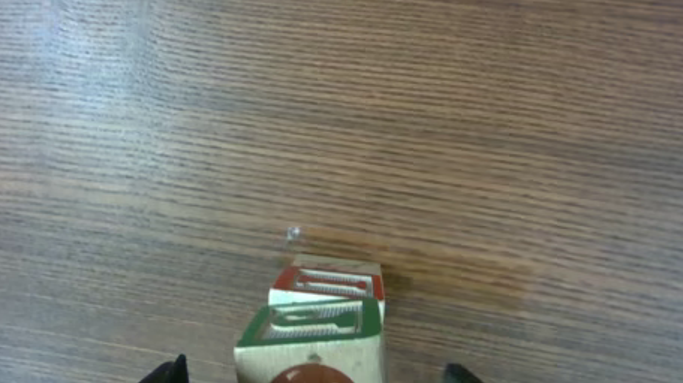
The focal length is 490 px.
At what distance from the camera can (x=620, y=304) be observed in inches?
7.06

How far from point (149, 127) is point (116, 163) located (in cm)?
1.9

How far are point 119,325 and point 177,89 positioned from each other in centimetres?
9.7

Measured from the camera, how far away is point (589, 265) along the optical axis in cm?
17.9

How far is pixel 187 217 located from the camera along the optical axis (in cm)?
18.4

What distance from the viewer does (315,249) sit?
0.600 feet

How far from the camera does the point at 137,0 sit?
180 millimetres

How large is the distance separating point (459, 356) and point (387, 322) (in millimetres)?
30

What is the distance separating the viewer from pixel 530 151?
0.18 meters

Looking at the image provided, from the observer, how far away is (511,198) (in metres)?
0.18

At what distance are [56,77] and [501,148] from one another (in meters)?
0.17

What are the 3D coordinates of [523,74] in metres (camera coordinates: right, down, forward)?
(0.064, -0.041, 0.176)

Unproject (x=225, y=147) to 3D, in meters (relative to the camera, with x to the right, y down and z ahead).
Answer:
(-0.044, -0.017, 0.182)

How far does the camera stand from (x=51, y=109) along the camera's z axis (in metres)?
0.18

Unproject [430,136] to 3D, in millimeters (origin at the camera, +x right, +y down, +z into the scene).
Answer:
(32, -20, 179)

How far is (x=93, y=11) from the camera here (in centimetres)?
18.1

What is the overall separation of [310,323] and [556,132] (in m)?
0.12

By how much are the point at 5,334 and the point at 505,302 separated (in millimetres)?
201
